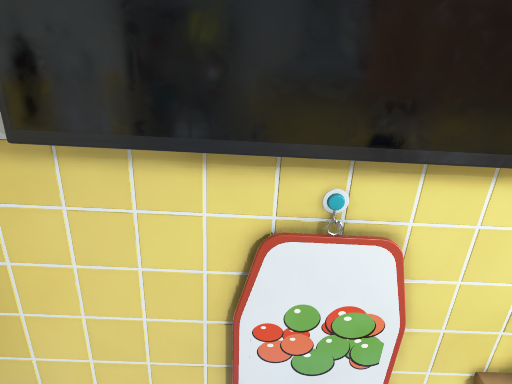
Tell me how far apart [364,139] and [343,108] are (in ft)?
0.129

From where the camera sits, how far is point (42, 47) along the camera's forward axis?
0.306m

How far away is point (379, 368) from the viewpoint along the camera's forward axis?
1.865ft

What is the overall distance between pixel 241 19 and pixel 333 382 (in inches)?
22.92

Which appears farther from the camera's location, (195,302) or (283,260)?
(195,302)

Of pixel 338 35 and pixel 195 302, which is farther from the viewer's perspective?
pixel 195 302

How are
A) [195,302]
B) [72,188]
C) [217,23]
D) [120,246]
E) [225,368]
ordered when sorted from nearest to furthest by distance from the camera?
[217,23], [72,188], [120,246], [195,302], [225,368]

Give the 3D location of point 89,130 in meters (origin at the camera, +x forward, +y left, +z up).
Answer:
(0.335, 0.168, 0.062)

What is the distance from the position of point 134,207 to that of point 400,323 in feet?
1.480

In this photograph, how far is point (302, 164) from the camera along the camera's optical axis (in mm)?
456

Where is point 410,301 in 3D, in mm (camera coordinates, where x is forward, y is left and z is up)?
(544, -252, -179)

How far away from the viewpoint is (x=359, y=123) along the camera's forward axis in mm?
333

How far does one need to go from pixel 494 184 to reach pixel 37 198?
0.647 meters

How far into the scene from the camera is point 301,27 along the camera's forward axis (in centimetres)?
30.1

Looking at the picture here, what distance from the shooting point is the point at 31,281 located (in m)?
0.527

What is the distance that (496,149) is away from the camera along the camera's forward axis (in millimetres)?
344

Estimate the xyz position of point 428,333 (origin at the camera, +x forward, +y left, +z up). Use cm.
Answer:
(56.9, -29.5, -24.2)

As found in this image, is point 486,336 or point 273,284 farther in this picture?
point 486,336

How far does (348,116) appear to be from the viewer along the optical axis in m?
0.331

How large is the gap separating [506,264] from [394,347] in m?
0.219

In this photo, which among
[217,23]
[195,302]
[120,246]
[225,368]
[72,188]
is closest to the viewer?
[217,23]

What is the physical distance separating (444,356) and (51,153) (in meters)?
0.713

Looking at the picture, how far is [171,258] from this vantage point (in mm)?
512
